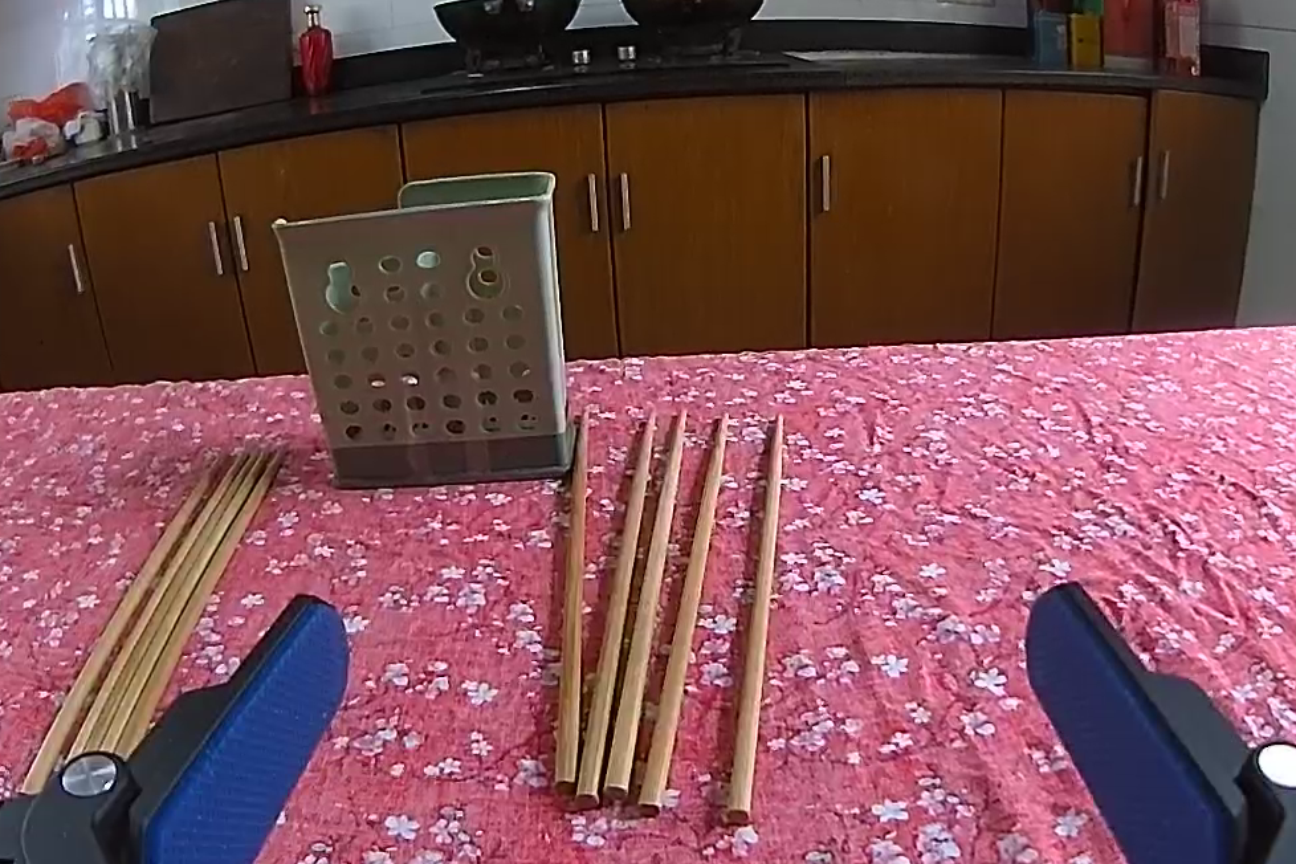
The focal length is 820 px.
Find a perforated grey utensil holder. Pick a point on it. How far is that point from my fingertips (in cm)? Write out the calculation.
Where the fingertips would meet: pixel (695, 589), depth ≈ 12.9 cm
Perforated grey utensil holder: pixel (428, 300), depth ≈ 36.9 cm
Ahead = object depth − fingertip depth = 36.9 − 12.9 = 24.0 cm
Right of the fingertips ≈ -12.3 cm
Down from the fingertips ≈ -6.6 cm
Total distance = √(ahead² + right² + down²) = √(24.0² + (-12.3)² + (-6.6)²) = 27.8 cm
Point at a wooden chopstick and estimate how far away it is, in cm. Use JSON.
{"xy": [716, 461], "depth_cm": 41.2}
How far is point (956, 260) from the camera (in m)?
1.642
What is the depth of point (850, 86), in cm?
148.1
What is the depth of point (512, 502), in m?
0.390
